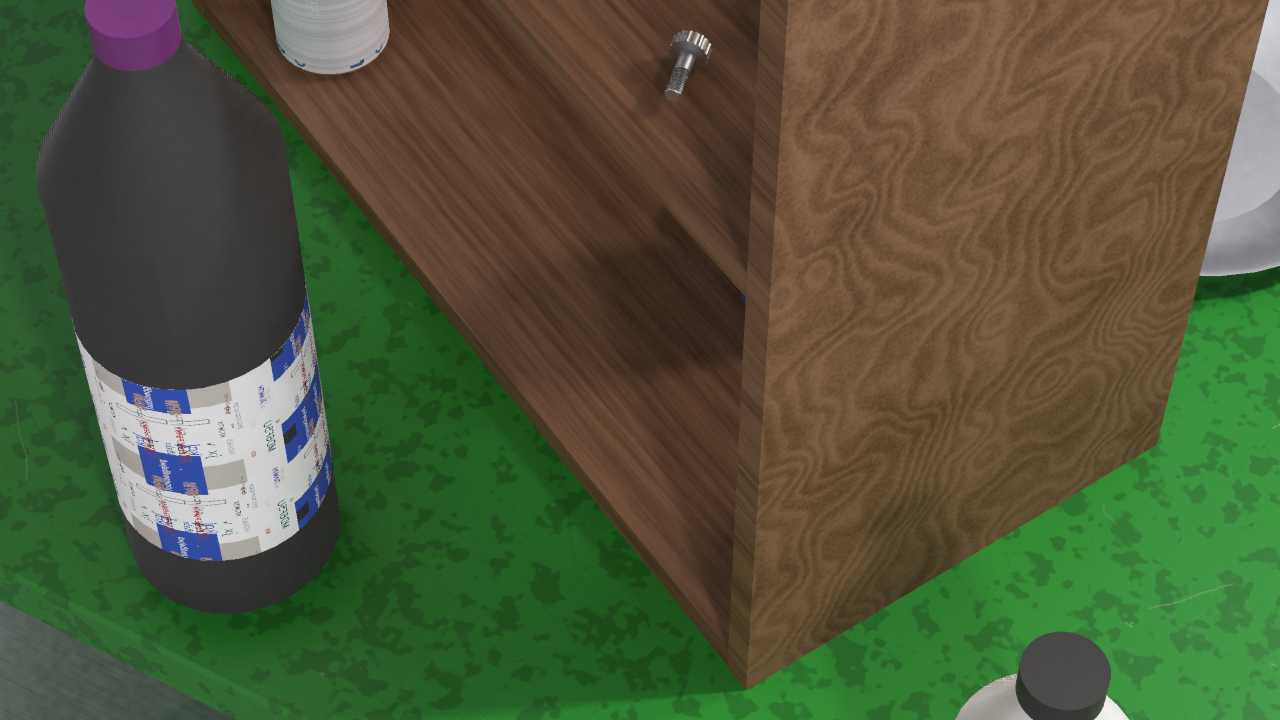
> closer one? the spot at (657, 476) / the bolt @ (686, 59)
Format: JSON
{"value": "bolt @ (686, 59)"}
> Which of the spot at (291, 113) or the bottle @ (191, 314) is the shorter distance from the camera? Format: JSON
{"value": "bottle @ (191, 314)"}
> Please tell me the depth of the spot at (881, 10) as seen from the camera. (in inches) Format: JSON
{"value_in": 34.0}
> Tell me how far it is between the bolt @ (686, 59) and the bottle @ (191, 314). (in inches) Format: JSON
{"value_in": 7.8}
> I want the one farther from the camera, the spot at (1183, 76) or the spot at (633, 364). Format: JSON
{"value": "spot at (633, 364)"}
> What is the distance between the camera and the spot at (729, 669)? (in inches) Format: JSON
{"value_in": 45.4}
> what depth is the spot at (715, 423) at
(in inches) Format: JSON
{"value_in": 47.7}
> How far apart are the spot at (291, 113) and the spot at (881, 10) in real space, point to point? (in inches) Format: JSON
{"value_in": 20.2}
